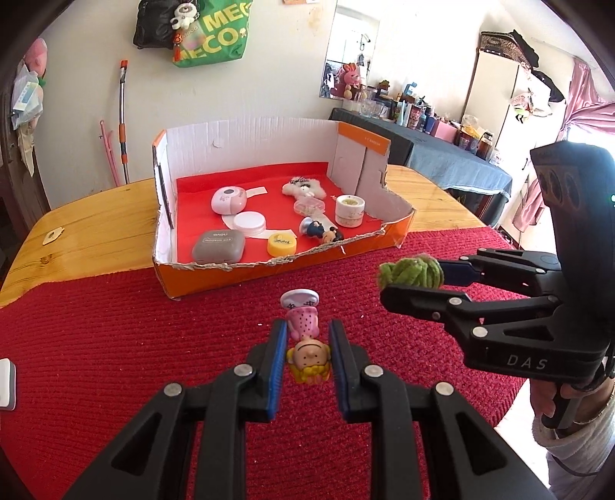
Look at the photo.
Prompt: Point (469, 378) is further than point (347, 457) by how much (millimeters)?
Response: 46 mm.

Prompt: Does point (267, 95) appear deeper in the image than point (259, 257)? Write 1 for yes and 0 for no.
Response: 1

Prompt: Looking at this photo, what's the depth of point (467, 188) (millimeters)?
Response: 1027 mm.

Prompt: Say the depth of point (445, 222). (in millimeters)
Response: 383 mm.

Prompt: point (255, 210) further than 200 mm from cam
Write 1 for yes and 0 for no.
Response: 1

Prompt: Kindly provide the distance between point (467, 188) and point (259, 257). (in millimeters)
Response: 1290 mm.

